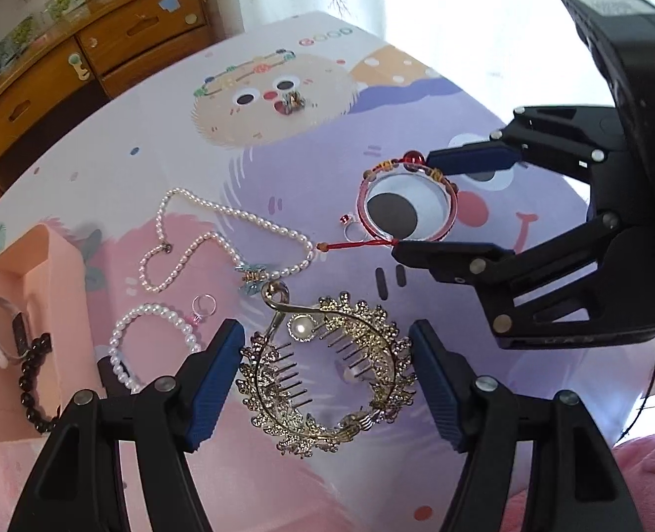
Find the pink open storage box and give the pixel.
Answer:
(51, 275)

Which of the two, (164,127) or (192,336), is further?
(164,127)

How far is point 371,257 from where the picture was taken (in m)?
0.211

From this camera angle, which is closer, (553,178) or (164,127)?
(553,178)

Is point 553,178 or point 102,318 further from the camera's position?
point 553,178

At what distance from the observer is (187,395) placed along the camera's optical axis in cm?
7.5

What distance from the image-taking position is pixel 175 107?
0.277 m

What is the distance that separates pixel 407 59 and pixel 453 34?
79 millimetres

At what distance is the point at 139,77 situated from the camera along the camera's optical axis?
1.998 feet

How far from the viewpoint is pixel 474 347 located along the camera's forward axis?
0.186 m

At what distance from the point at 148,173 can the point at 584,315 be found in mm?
378

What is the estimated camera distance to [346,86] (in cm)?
28.1

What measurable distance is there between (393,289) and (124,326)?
0.656 feet

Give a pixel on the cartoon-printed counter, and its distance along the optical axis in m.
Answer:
(285, 166), 0.241 m

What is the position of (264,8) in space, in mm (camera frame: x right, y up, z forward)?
(-112, 447, 381)

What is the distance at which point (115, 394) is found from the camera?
172 mm

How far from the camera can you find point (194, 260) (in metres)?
0.211

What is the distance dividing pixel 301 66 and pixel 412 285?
0.277 m

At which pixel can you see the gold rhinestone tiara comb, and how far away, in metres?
(329,374), 0.183 metres

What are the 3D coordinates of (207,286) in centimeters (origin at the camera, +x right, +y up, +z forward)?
(-8.5, -1.6, 20.4)
